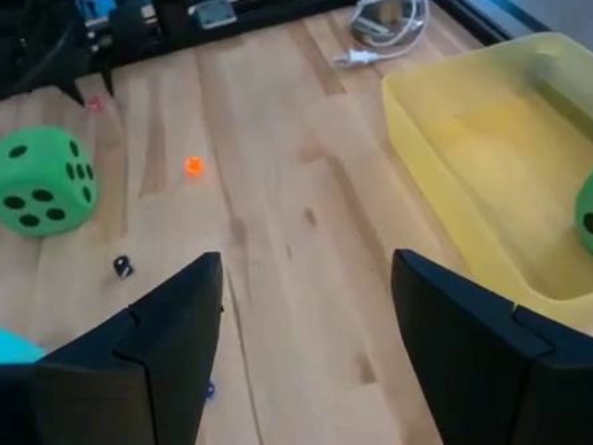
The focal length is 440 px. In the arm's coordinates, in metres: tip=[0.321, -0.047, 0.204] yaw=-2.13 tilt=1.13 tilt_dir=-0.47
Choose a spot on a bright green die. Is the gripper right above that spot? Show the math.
Bright green die: pixel (35, 170)
Spot straight below the gripper: below the image
Error right in the image ~ -0.250 m
Error up in the image ~ 0.221 m
Image right, in the arm's axes = (cos(yaw), sin(yaw)) = (cos(-2.13), sin(-2.13)) = (-0.531, -0.848)
Image up, in the arm's axes = (-sin(yaw), cos(yaw)) = (0.848, -0.531)
Move = error right * image right + error up * image up = -0.250 * (-0.531, -0.848) + 0.221 * (0.848, -0.531) = (0.320, 0.095) m
New position = tip + move = (0.321, -0.047) + (0.320, 0.095) = (0.641, 0.048) m
Distance to move = sqrt(0.320**2 + 0.095**2) = 0.334 m
Lined up (within 0.02 m)? 0.334 >= 0.02, so no
